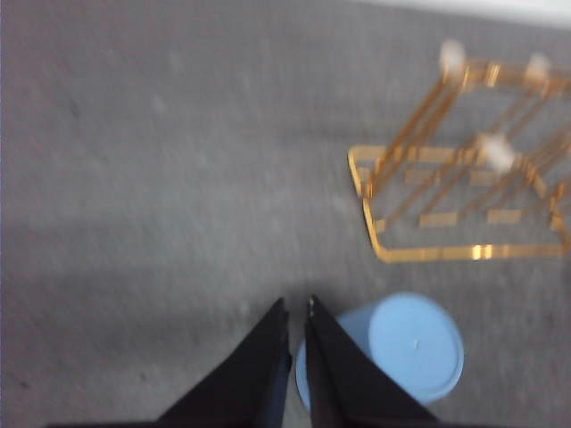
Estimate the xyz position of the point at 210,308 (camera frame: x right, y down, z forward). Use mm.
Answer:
(-69, 76, 324)

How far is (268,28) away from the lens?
52.8 cm

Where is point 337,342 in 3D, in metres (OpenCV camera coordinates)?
(0.010, 0.031, 0.097)

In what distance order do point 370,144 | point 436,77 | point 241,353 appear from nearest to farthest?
point 241,353 < point 370,144 < point 436,77

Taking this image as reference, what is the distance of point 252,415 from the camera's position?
7.0 centimetres

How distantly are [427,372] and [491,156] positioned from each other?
0.15 meters

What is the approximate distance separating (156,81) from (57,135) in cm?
11.6

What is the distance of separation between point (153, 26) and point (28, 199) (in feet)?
0.85

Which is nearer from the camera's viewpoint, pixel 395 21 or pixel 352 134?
pixel 352 134

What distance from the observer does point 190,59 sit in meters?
0.47

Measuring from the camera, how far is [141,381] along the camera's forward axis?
286 millimetres

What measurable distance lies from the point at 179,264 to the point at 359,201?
187mm

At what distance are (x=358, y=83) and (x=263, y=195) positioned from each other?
219mm

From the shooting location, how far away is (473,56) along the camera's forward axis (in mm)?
606

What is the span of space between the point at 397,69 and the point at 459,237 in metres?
0.25

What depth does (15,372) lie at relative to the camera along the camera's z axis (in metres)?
0.27

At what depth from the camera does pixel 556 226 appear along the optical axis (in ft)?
1.51

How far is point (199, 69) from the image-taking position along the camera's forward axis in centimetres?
46.0

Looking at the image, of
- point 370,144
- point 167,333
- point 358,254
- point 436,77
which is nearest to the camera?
point 167,333

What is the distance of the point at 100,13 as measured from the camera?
0.47 metres

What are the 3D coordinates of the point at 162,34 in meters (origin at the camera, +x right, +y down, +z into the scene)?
(-0.157, -0.209, 0.476)

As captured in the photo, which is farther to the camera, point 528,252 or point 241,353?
point 528,252

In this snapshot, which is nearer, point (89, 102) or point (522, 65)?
point (89, 102)
